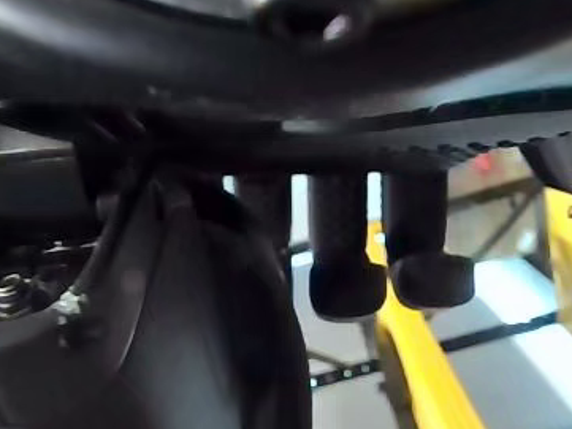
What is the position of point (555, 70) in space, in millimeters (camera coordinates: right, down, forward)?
(31, -16, 59)

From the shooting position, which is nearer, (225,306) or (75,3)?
(75,3)

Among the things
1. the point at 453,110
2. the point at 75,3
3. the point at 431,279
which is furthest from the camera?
the point at 431,279

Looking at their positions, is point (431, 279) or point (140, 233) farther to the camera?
point (431, 279)

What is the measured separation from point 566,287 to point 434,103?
1.361 metres

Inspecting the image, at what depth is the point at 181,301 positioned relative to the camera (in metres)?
0.067

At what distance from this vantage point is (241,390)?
86mm

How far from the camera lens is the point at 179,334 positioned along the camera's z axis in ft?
0.215

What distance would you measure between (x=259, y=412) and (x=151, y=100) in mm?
62

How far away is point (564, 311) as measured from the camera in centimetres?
125.7

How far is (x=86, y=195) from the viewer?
63 millimetres

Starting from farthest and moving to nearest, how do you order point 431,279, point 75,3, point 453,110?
1. point 431,279
2. point 453,110
3. point 75,3

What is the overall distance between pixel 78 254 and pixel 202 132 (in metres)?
0.025

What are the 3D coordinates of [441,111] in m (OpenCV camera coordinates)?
(0.023, -0.015, 0.074)

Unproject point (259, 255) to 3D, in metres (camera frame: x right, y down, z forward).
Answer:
(-0.005, 0.008, 0.087)

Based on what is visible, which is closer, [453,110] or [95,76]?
[95,76]

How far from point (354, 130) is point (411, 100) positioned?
2.1cm

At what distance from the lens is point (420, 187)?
0.135 meters

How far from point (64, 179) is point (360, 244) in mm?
94

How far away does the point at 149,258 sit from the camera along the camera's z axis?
0.062 metres

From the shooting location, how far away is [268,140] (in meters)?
0.078

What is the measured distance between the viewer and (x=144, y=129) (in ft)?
0.223
